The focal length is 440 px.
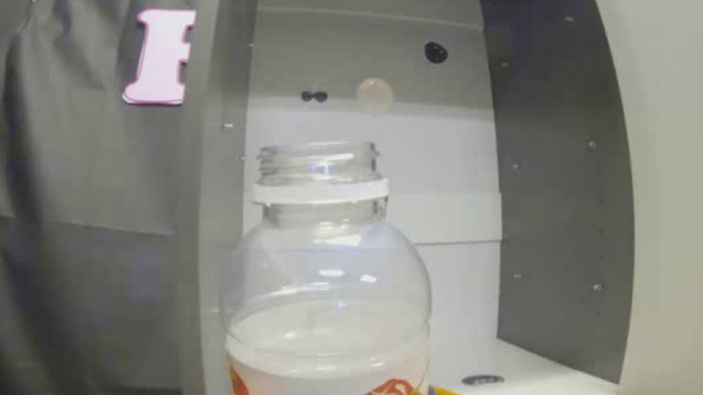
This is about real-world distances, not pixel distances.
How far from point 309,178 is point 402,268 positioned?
0.115 feet

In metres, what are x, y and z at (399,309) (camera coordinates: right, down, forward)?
(0.012, 0.032, 0.104)

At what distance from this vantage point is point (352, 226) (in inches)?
4.18

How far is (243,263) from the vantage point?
4.24 inches

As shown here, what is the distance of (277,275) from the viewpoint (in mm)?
102

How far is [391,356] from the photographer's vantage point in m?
0.10

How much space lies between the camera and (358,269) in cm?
10.3

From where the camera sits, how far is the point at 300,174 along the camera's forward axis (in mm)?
103

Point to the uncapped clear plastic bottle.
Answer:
[328, 354]

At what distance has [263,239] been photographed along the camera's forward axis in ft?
0.35

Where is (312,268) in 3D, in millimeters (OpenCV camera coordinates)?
(-9, 20, 102)

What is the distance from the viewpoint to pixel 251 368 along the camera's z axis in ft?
0.32
